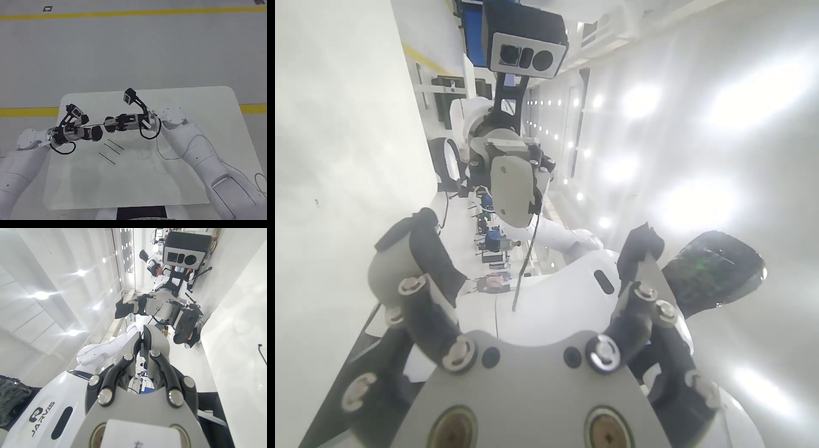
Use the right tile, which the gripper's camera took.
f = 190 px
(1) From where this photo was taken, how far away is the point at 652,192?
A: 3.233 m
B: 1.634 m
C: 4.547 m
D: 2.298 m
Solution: C: 4.547 m
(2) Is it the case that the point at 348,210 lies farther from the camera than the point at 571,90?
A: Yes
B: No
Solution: B: No
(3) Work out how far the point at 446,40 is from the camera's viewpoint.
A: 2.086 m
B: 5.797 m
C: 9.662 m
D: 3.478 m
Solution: D: 3.478 m
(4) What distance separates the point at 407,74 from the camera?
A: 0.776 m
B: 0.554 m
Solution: B: 0.554 m
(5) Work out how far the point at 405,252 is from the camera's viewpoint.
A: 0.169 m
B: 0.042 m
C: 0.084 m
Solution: C: 0.084 m
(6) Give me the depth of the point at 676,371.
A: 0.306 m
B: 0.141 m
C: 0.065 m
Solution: C: 0.065 m
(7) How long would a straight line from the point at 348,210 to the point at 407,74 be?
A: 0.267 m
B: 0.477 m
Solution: B: 0.477 m
